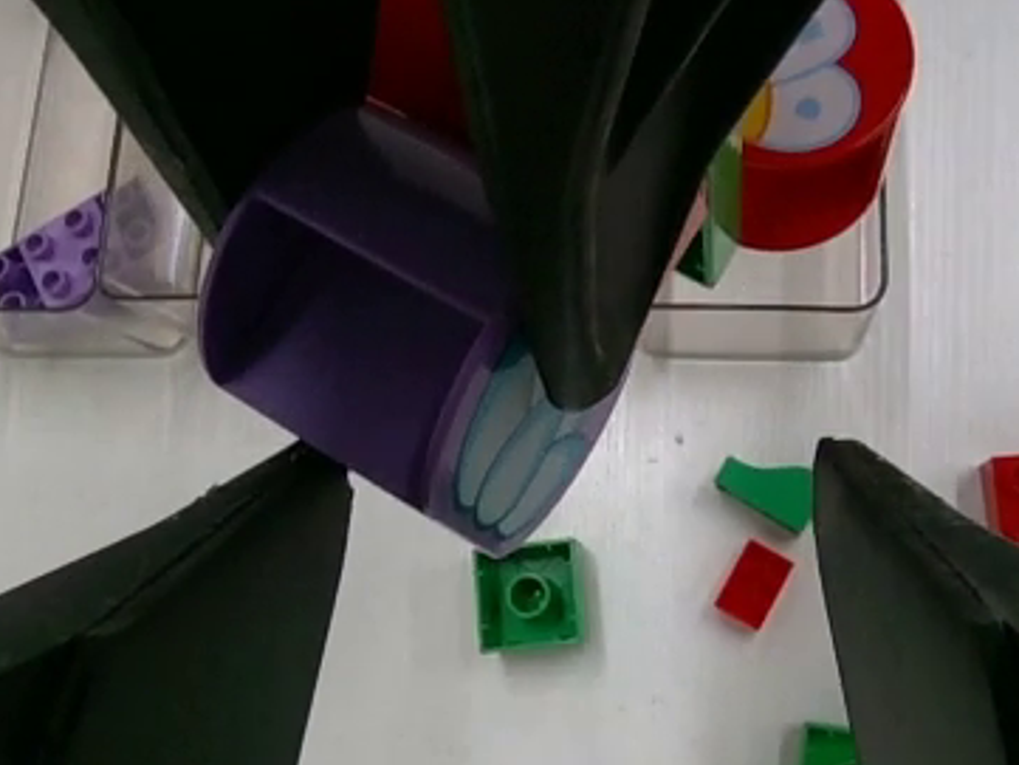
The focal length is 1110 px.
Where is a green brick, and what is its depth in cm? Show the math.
Location: (529, 594)
Endpoints: (478, 601), (582, 591)
Size in the image = sqrt((582 - 478)**2 + (601 - 591)**2) = 104 px
True size ~ 3.2 cm
Distance = focal length * true size / size in the image = 1110 * 3.2 / 104 = 34.2 cm
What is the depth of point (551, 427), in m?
0.13
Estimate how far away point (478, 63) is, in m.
0.08
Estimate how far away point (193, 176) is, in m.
0.11
